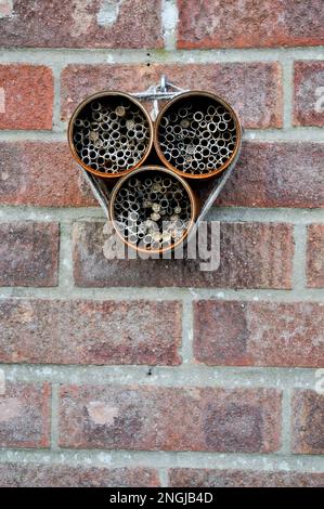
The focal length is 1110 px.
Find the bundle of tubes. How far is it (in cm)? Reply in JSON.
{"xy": [197, 135], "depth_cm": 98.6}
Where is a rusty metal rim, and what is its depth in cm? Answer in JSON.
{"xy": [72, 128], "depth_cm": 98.0}
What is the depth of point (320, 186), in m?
1.075
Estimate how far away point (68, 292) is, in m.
1.085
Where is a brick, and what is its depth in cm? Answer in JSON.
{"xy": [170, 418], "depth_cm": 108.1}
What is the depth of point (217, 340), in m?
1.079
